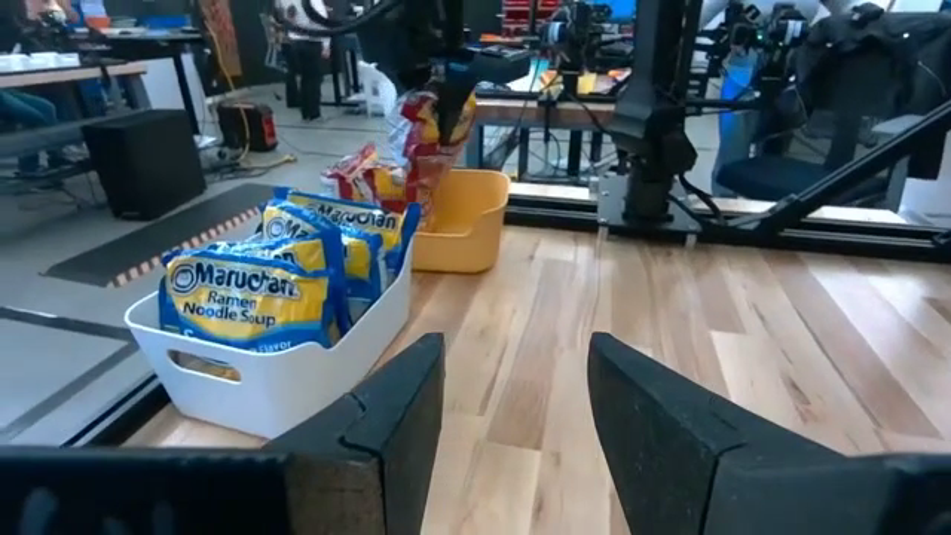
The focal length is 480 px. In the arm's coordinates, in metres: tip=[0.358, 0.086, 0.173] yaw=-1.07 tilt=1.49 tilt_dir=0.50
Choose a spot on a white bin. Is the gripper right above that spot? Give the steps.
White bin: pixel (294, 379)
Where the gripper would land: below the picture
Error right in the picture ≈ -0.124 m
Error up in the picture ≈ 0.150 m
Picture right, in the arm's axes = (cos(yaw), sin(yaw)) = (cos(-1.07), sin(-1.07)) = (0.480, -0.877)
Picture up, in the arm's axes = (-sin(yaw), cos(yaw)) = (0.877, 0.480)
Move = error right × picture right + error up × picture up = -0.124 × (0.480, -0.877) + 0.150 × (0.877, 0.480) = (0.072, 0.181) m
New position = tip + move = (0.358, 0.086) + (0.072, 0.181) = (0.430, 0.267) m
Length of the move = √(0.072² + 0.181²) = 0.195 m
Lined up (within 0.02 m)? 0.195 ≥ 0.02, so no
